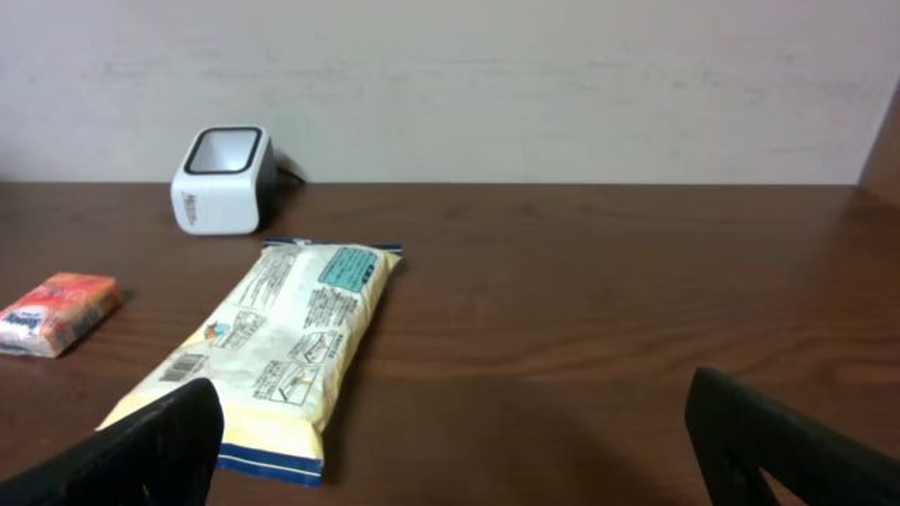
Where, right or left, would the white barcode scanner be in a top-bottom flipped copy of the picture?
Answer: left
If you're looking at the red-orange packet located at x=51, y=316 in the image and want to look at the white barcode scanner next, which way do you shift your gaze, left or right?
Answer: right
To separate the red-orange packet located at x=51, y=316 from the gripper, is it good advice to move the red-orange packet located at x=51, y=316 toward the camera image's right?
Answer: no
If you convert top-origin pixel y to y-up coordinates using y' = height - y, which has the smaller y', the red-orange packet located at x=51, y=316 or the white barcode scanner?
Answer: the red-orange packet
